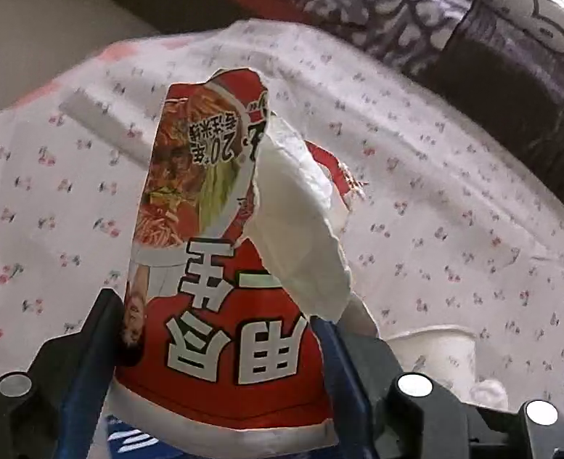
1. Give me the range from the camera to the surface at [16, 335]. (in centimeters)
Around 22.6 centimeters
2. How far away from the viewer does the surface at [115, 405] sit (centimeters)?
Around 9.6 centimeters
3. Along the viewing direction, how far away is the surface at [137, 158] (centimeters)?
Around 32.8 centimeters
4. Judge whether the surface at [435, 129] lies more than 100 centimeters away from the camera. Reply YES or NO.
NO
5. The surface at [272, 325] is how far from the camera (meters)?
Around 0.093 meters
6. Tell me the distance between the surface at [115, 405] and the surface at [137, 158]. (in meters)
Around 0.261 meters
